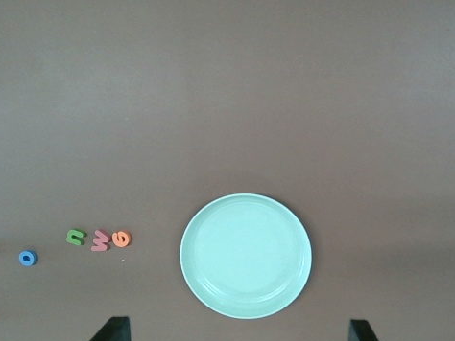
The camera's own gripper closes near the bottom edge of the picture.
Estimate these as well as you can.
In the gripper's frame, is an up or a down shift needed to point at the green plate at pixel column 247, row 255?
down
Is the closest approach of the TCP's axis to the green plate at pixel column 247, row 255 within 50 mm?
no
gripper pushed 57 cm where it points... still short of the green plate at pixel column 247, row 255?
no
